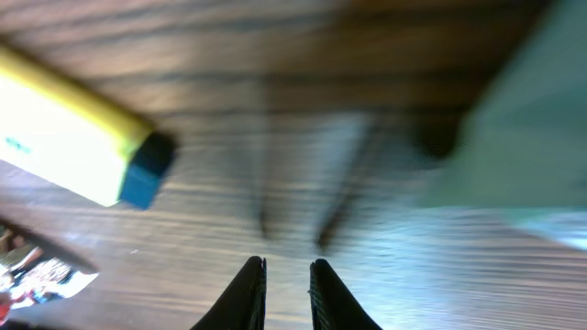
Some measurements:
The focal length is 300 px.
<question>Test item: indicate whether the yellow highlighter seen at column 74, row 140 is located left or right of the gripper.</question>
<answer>left</answer>
